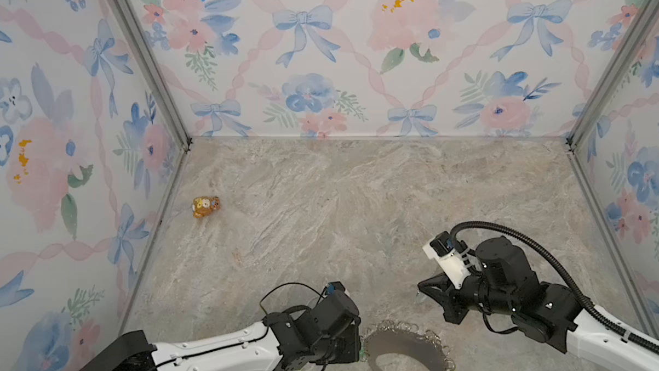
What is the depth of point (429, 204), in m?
1.085
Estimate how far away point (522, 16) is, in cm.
97.7
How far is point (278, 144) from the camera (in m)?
1.222
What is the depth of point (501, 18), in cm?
97.8
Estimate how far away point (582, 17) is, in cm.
97.4
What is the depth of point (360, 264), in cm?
97.7
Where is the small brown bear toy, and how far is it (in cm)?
(201, 206), 104.0 cm
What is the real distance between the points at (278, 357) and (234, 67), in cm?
77.3
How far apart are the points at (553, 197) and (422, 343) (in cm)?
55.0
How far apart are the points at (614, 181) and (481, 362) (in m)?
0.623
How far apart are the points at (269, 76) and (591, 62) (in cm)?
84.6
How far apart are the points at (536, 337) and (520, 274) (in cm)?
8.8
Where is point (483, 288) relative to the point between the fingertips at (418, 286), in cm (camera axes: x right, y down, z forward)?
8.8, -2.6, -11.6
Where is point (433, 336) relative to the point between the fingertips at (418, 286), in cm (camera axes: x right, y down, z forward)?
4.2, 12.6, 8.0
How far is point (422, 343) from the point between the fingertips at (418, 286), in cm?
16.0
